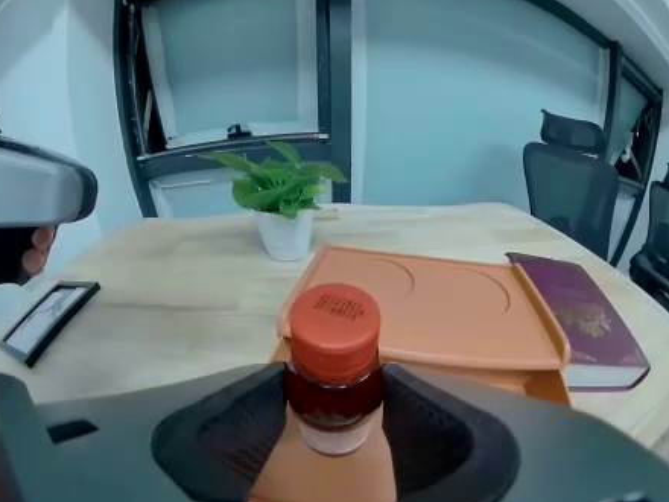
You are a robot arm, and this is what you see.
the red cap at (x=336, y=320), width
1.3 inches
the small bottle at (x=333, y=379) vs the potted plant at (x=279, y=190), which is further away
The potted plant
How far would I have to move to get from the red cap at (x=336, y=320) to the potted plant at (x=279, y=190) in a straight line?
10.5 inches
